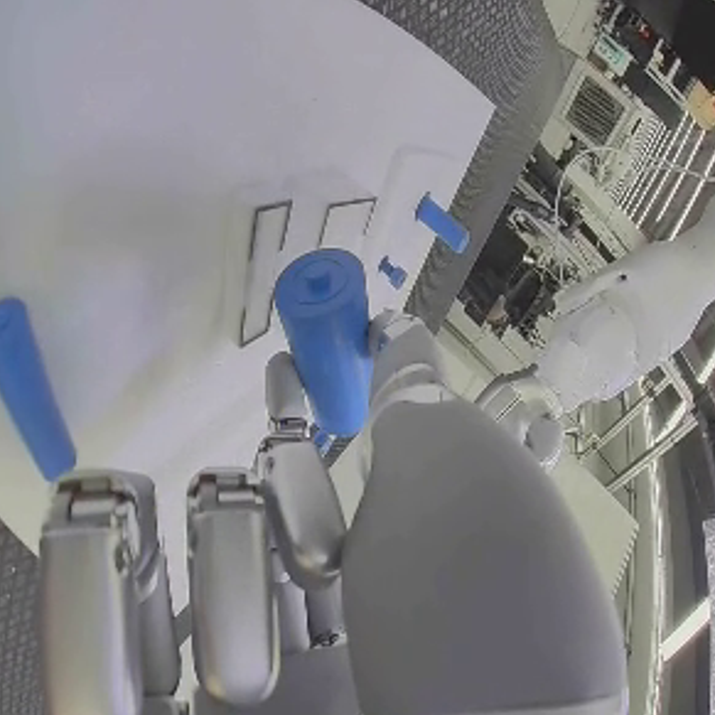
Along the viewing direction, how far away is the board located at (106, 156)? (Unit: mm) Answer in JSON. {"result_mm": 70}
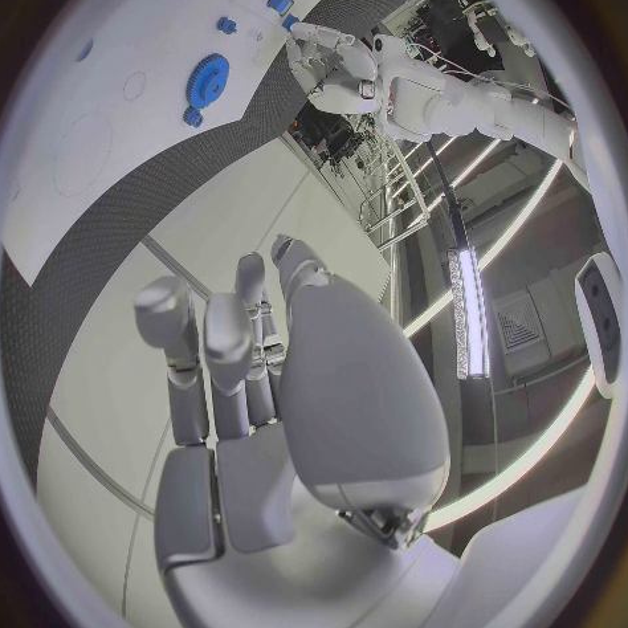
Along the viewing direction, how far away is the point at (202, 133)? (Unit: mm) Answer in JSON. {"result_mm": 189}
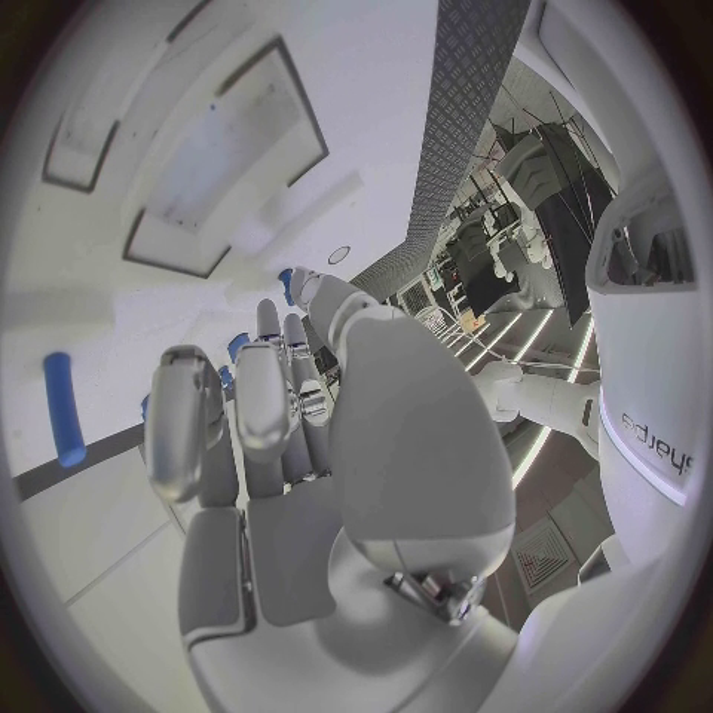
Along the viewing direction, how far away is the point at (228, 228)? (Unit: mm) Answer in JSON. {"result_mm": 64}
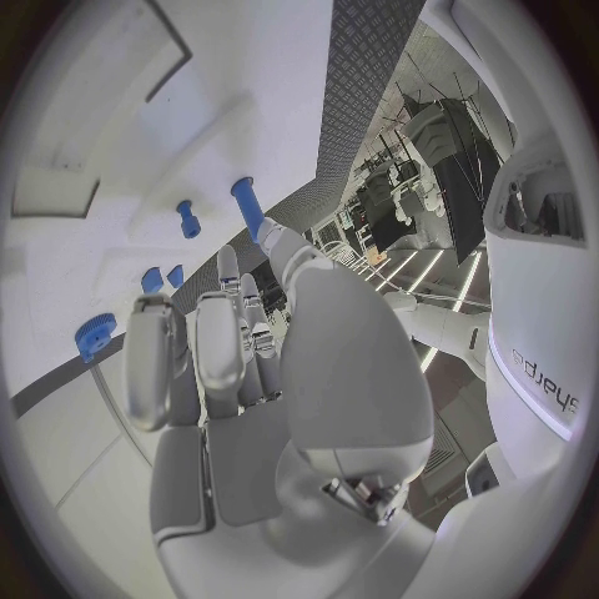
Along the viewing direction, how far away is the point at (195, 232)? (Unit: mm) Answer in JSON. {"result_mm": 105}
